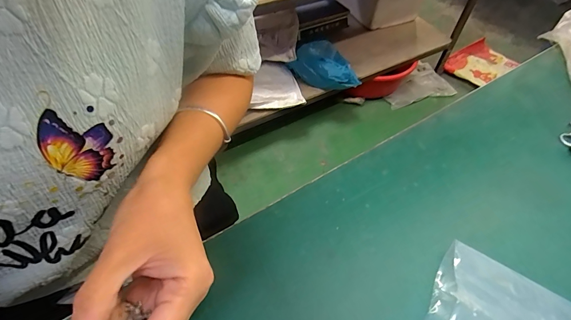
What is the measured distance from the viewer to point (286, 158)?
1.270 meters

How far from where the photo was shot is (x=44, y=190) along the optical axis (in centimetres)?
20.0

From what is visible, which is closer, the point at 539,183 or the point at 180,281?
the point at 180,281

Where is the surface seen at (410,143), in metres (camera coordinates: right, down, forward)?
(0.141, -0.019, 0.364)

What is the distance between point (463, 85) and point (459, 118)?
146.5cm

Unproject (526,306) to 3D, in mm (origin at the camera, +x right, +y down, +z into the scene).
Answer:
(181, 110, 239)

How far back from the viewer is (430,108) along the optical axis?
1.546 m

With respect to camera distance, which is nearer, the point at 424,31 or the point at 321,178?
the point at 321,178

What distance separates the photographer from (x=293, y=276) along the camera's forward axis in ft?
0.861

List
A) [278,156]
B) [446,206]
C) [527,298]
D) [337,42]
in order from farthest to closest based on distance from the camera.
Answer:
[337,42], [278,156], [446,206], [527,298]

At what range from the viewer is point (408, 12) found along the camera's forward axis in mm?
1518

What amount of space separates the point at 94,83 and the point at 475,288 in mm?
289

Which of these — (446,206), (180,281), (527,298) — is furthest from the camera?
(446,206)

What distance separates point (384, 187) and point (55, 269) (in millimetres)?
292

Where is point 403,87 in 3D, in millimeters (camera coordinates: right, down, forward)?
(583, -356, 1590)

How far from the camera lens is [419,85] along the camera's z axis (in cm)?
165.3

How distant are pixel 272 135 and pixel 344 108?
38.3 cm

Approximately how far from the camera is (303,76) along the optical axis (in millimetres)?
1227

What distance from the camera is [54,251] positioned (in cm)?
24.3

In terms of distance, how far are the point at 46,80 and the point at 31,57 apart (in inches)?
0.47

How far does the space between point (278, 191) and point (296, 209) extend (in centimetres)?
91.2

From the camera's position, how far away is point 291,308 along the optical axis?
248 mm

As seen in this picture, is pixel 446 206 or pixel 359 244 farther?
pixel 446 206
